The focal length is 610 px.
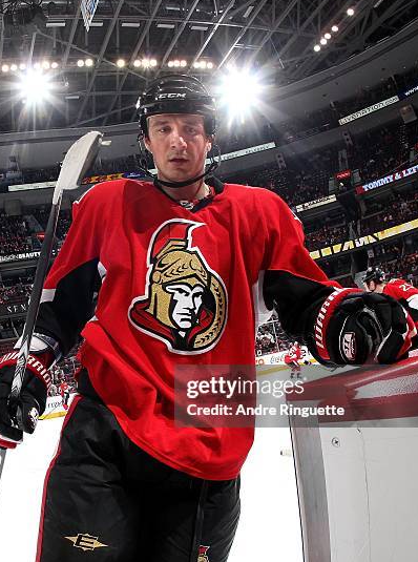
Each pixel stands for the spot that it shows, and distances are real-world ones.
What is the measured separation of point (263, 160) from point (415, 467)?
22.7 m

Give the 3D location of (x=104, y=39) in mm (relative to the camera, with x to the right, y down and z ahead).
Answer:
(-2779, -6420, 16182)

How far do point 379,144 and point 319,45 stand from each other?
4.62 metres

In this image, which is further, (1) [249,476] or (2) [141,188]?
(1) [249,476]

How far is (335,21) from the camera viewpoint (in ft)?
58.3

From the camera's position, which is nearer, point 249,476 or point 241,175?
point 249,476

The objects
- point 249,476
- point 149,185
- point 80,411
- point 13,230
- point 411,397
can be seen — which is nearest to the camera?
point 411,397

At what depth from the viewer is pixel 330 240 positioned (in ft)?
65.8

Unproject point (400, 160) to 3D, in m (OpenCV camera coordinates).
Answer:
(6.37, -4.01, 20.35)

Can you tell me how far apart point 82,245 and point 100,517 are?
601 mm

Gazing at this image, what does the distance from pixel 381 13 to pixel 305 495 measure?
20.3 metres

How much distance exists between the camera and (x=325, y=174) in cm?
2192

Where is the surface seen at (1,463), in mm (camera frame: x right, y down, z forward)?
(-524, 461, 1519)

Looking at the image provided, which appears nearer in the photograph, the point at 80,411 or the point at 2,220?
the point at 80,411

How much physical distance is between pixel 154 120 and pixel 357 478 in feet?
2.98

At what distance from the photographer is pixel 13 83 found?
17.3 metres

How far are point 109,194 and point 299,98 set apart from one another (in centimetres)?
2168

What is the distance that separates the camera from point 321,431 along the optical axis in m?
1.12

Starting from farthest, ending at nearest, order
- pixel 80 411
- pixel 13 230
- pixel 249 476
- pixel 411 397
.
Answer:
1. pixel 13 230
2. pixel 249 476
3. pixel 80 411
4. pixel 411 397

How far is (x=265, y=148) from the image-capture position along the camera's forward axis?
2230 cm

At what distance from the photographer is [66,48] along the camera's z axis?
1590 centimetres

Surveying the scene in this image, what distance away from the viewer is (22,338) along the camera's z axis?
4.45ft

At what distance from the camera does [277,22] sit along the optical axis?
55.1ft
